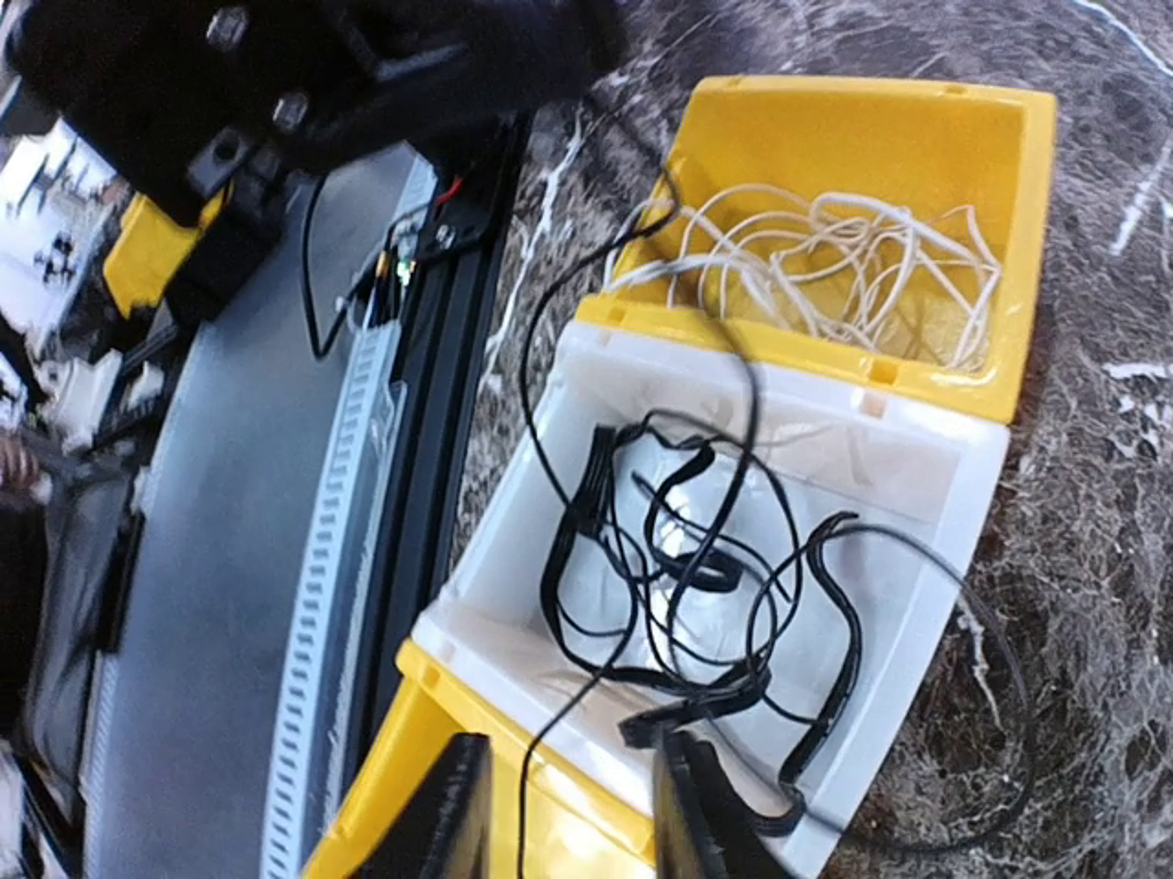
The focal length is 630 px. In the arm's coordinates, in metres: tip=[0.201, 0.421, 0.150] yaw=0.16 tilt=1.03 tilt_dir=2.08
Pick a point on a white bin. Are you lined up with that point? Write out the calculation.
White bin: pixel (917, 477)
Where the gripper would land if it went straight down: (760, 744)
Error right in the picture: about 0.065 m
Error up in the picture: about 0.065 m
Picture right, in the arm's axes = (cos(yaw), sin(yaw)) = (cos(0.16), sin(0.16)) = (0.987, 0.159)
Picture up, in the arm's axes = (-sin(yaw), cos(yaw)) = (-0.159, 0.987)
Move = error right * picture right + error up * picture up = 0.065 * (0.987, 0.159) + 0.065 * (-0.159, 0.987) = (0.054, 0.074) m
Goal = tip + move = (0.201, 0.421) + (0.054, 0.074) = (0.255, 0.495) m
Distance to move = sqrt(0.054^2 + 0.074^2) = 0.092 m
Lined up (within 0.02 m)? 0.092 >= 0.02, so no
